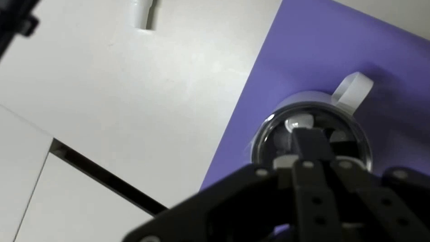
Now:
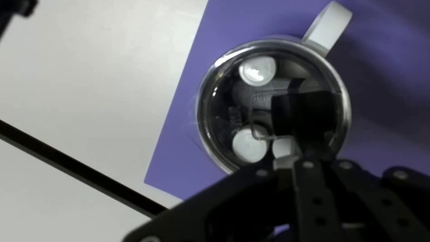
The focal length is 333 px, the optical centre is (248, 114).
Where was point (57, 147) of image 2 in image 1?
[119, 176]
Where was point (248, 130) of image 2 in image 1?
hidden
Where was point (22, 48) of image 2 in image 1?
[101, 93]
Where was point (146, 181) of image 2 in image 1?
hidden
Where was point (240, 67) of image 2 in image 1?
[286, 121]
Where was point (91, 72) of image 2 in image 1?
[155, 115]
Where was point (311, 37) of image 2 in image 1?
[341, 100]
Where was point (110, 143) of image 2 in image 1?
[164, 175]
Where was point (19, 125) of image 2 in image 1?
[90, 156]
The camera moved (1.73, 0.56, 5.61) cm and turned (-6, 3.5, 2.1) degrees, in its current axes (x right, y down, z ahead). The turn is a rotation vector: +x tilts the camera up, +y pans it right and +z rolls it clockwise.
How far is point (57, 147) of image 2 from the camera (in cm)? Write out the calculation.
In image 1: (119, 176)
Lens distortion: small
With the camera's turn undone = (119, 176) rotated by (6, -3.5, -2.1) degrees = (99, 147)
Parallax in x = 99 - 57 = 42 px
Pixels from centre = 99 - 248 = -149 px
Depth = (focal length × move right - pixels from centre × move ahead) / parallax = (333 × 1.73 - (-149) × 5.61) / 42 = (576.09 - (-835.89)) / 42 = 1411.98 / 42 = 33.6 cm
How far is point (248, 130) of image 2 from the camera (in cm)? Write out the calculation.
In image 1: hidden, so can't triangulate
Depth by eye ≈ 20.2 cm
